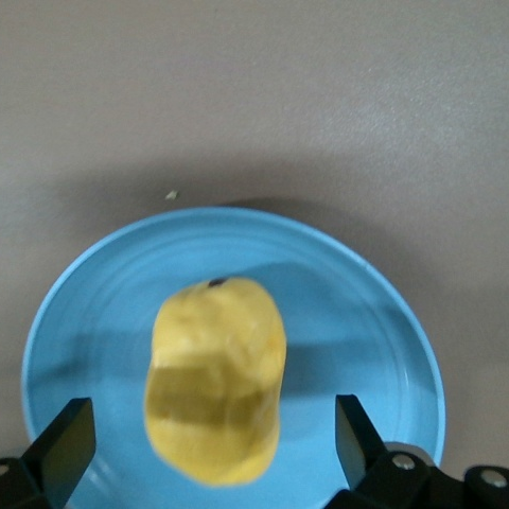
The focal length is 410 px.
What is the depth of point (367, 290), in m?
0.184
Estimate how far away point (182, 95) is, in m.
0.187
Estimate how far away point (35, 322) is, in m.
0.193
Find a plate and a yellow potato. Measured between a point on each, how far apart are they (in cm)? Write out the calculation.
Plate: pixel (356, 338), depth ≈ 19.4 cm
Yellow potato: pixel (220, 341), depth ≈ 16.3 cm
Offset in the image plane ≈ 6.3 cm
Depth offset = 19.4 - 16.3 = 3.1 cm
Straight-line distance = √(offset in the image plane² + depth offset²) = √(6.3² + 3.1²) = 7.0 cm
